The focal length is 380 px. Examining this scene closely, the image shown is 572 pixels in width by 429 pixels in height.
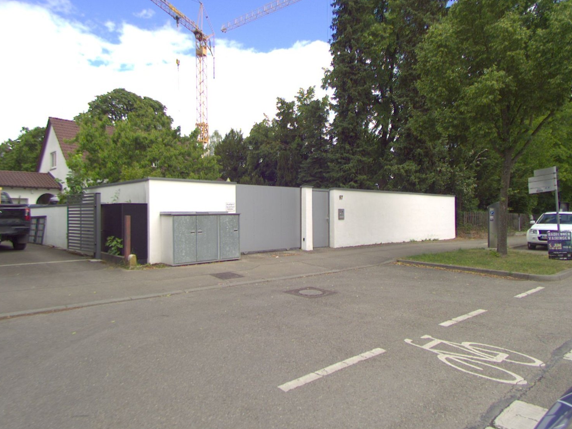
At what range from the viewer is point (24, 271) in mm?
7717

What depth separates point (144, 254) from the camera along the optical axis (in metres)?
9.61

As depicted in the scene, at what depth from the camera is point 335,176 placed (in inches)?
886

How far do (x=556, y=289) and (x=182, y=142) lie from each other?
64.0 ft

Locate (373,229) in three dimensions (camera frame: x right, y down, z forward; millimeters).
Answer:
(3636, 594, 16367)

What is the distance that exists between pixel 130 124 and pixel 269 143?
12.4 meters

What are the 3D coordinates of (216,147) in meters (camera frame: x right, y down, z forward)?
(-6.74, -6.23, 36.55)

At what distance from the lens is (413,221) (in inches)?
734

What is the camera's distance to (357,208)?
15612mm

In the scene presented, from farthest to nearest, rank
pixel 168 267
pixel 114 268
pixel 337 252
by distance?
pixel 337 252 > pixel 168 267 > pixel 114 268

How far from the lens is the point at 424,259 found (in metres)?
11.4

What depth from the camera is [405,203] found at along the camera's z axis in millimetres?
18200

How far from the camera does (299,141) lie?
99.8ft

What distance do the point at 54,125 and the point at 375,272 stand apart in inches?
1037

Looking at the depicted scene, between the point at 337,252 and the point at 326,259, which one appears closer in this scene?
the point at 326,259

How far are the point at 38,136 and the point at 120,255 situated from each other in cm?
3093

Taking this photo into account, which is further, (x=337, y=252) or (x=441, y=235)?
(x=441, y=235)

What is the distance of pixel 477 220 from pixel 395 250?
11.0 meters

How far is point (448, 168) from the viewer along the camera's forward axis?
22.2m

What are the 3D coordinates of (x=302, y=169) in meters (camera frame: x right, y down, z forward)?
(1.18, -3.03, 27.09)

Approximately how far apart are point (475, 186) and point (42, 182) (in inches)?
1118

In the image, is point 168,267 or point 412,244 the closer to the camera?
point 168,267

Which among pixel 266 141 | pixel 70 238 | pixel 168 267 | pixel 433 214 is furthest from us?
pixel 266 141
